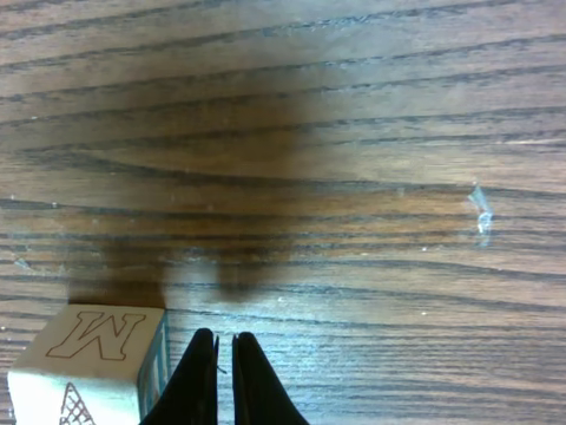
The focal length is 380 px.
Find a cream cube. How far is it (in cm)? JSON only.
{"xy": [90, 372], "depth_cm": 8.8}
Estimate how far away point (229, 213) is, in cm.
10.3
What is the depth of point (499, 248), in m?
0.102
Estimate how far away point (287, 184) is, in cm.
10.0
